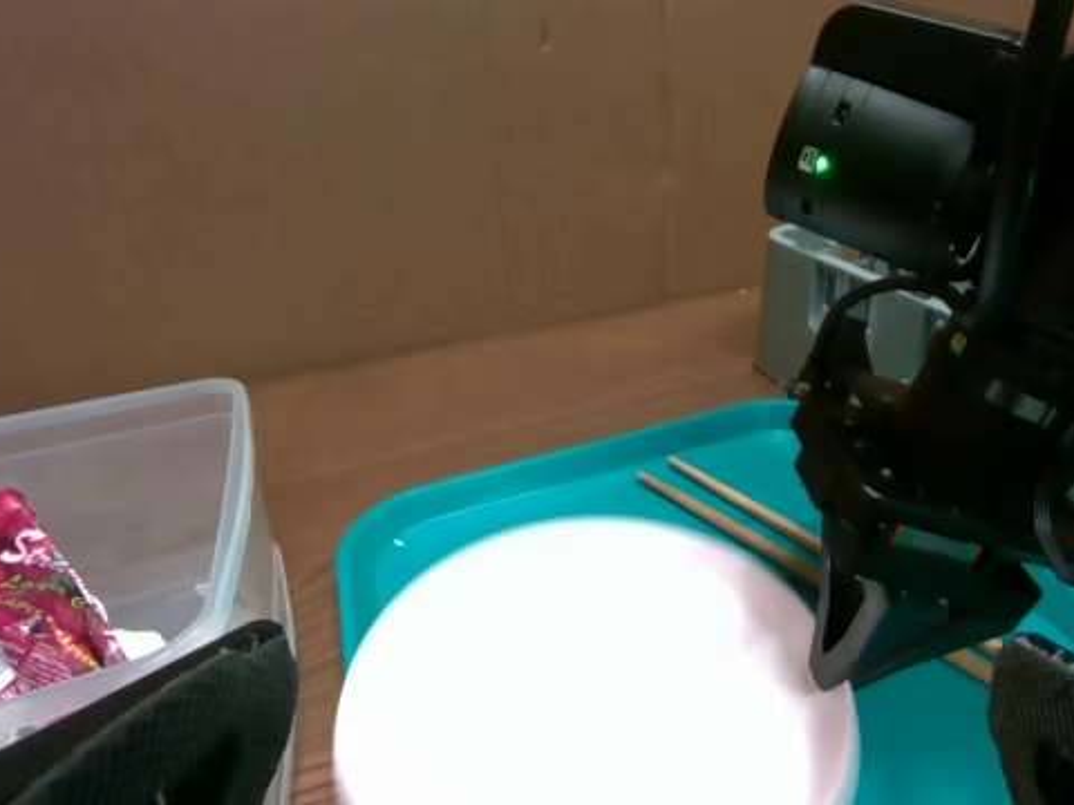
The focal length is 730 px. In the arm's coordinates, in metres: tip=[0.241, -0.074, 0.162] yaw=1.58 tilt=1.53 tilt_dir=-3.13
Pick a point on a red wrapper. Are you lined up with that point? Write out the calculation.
Red wrapper: at (19, 586)
Spot straight below the gripper: below the image
Offset right in the image ≈ -0.213 m
Offset up in the image ≈ 0.116 m
Image right, in the arm's axes = (cos(yaw), sin(yaw)) = (cos(1.58), sin(1.58)) = (-0.009, 1.000)
Image up, in the arm's axes = (-sin(yaw), cos(yaw)) = (-1.000, -0.009)
Move = offset right × image right + offset up × image up = -0.213 × (-0.009, 1.000) + 0.116 × (-1.000, -0.009) = (-0.114, -0.214) m
Goal = tip + move = (0.241, -0.074) + (-0.114, -0.214) = (0.127, -0.288) m
Length of the move = √((-0.114)² + (-0.214)²) = 0.242 m
Lined up (within 0.02 m)? 0.242 ≥ 0.02, so no
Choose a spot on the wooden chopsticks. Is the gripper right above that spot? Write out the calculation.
Wooden chopsticks: at (726, 524)
Spot straight below the gripper: below the image
Offset right in the image ≈ 0.038 m
Offset up in the image ≈ 0.242 m
Image right, in the arm's axes = (cos(yaw), sin(yaw)) = (cos(1.58), sin(1.58)) = (-0.009, 1.000)
Image up, in the arm's axes = (-sin(yaw), cos(yaw)) = (-1.000, -0.009)
Move = offset right × image right + offset up × image up = 0.038 × (-0.009, 1.000) + 0.242 × (-1.000, -0.009) = (-0.242, 0.036) m
Goal = tip + move = (0.241, -0.074) + (-0.242, 0.036) = (-0.001, -0.038) m
Length of the move = √((-0.242)² + 0.036²) = 0.245 m
Lined up (within 0.02 m)? 0.245 ≥ 0.02, so no
